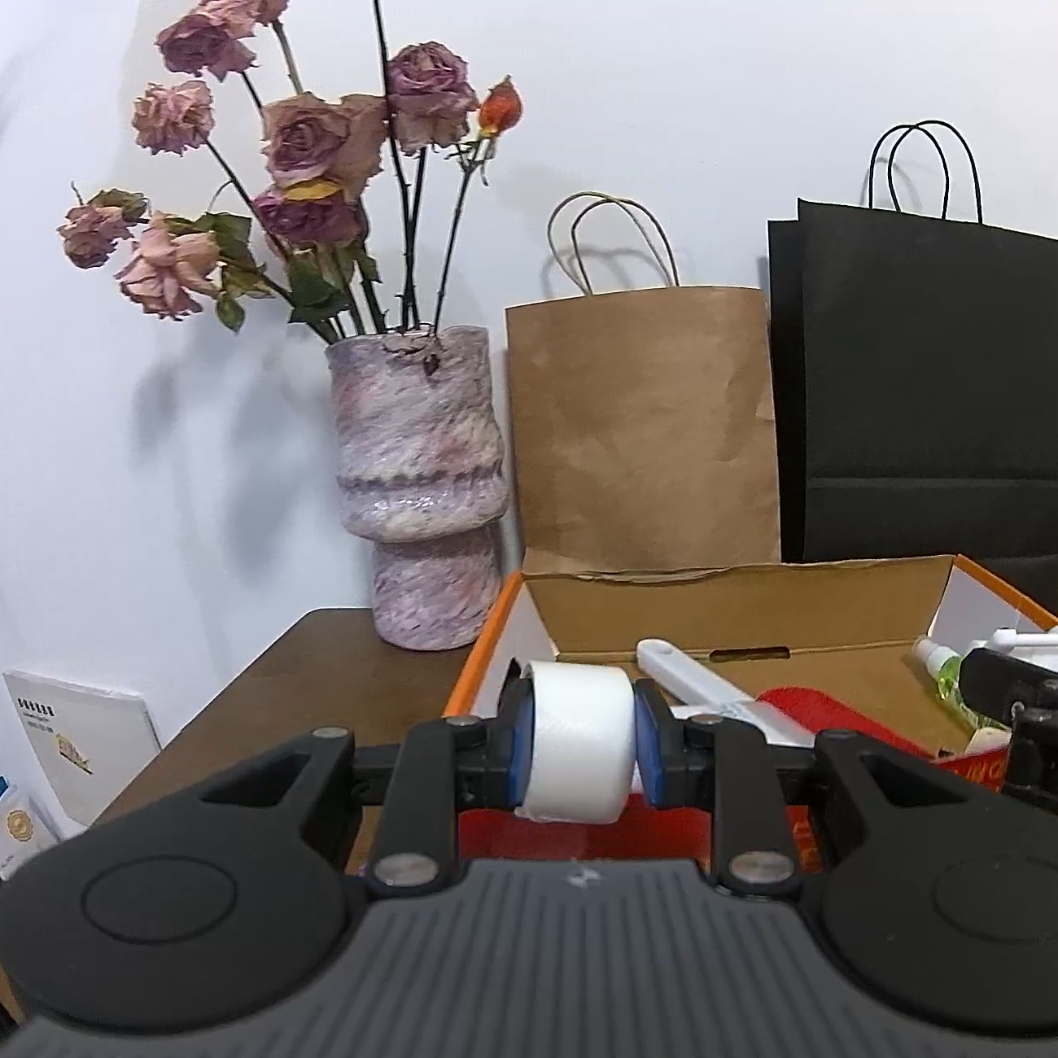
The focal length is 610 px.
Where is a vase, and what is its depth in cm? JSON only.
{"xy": [420, 468], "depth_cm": 40.9}
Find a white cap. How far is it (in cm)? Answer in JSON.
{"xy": [931, 655], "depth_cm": 35.5}
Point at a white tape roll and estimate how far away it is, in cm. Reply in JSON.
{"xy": [583, 747], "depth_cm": 11.9}
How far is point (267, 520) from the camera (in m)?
0.573
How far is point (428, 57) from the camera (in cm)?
27.0
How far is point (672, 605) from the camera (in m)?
0.424
